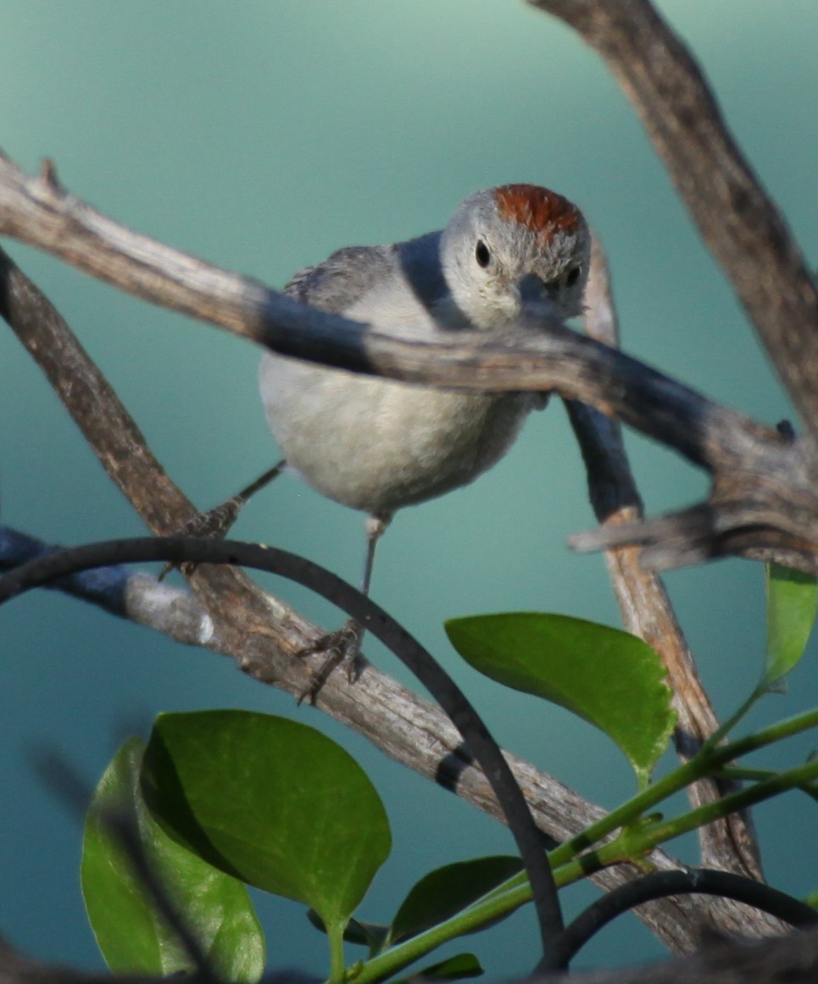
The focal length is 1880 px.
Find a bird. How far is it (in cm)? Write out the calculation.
Pixel: (401, 416)
Edges: (310, 696), (526, 184)
Size in the image = √((526 - 310)² + (696 - 184)²) = 556 px
True size ≈ 7.8 cm
Distance from the camera = focal length · true size / size in the image = 1880 · 7.8 / 556 = 26.4 cm
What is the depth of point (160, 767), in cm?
16.5
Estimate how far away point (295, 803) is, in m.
0.164
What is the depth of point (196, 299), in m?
0.161
